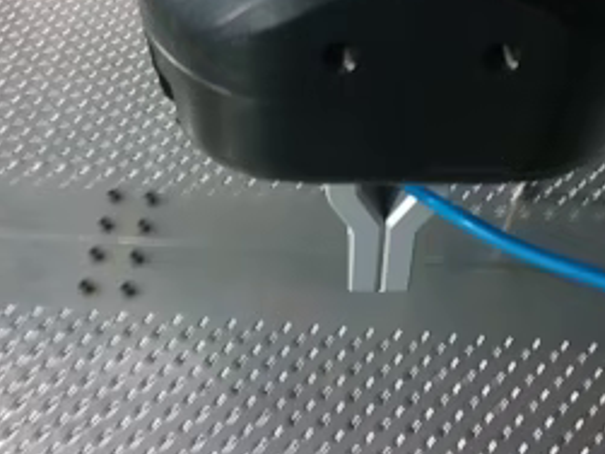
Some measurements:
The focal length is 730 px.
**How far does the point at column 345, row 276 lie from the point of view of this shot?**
55.6 cm.

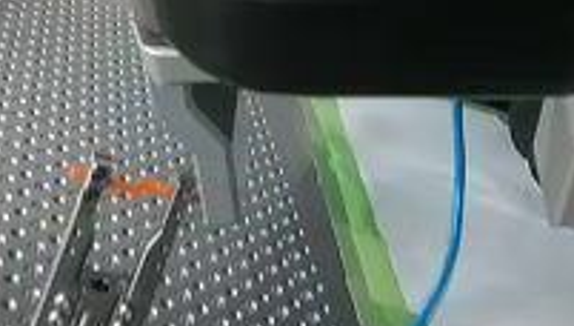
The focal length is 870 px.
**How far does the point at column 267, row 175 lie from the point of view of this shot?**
64.6 cm.

